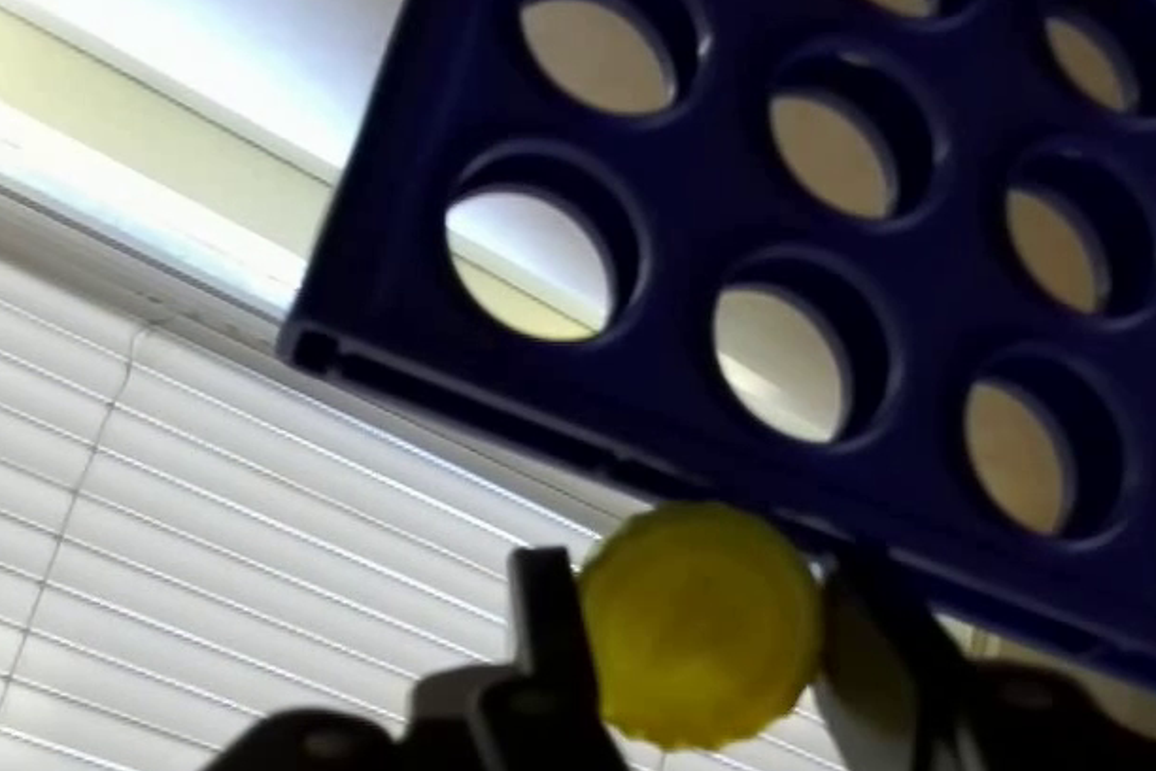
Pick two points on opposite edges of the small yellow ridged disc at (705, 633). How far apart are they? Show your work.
Physical size ~ 2.7 cm
Opposite edges: (680, 504), (728, 743)
Apparent size = sqrt((728 - 680)**2 + (743 - 504)**2) = 244 px
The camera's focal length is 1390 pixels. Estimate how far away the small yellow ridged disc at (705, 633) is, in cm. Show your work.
Depth = focal length * physical size / apparent size = 1390 * 2.7 / 244 = 15.4 cm
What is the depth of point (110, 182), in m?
0.662
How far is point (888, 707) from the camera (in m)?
0.141
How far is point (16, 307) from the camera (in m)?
0.598
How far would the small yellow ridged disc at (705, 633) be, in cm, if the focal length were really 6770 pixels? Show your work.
Depth = focal length * physical size / apparent size = 6770 * 2.7 / 244 = 74.9 cm
